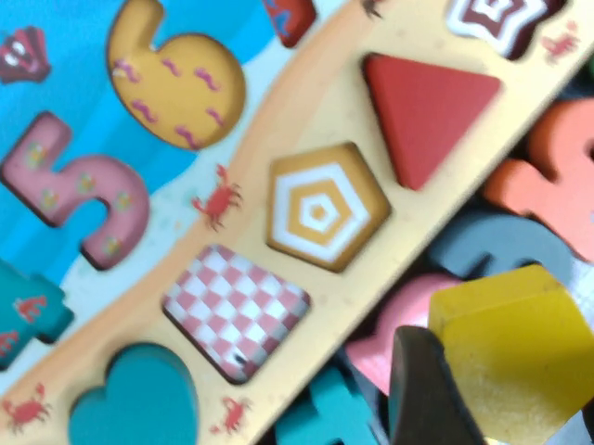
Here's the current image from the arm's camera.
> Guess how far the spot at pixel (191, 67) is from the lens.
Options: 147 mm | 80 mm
147 mm
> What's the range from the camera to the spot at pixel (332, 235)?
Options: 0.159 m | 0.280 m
0.159 m
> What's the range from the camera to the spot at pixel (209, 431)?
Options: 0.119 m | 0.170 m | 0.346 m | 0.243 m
0.170 m
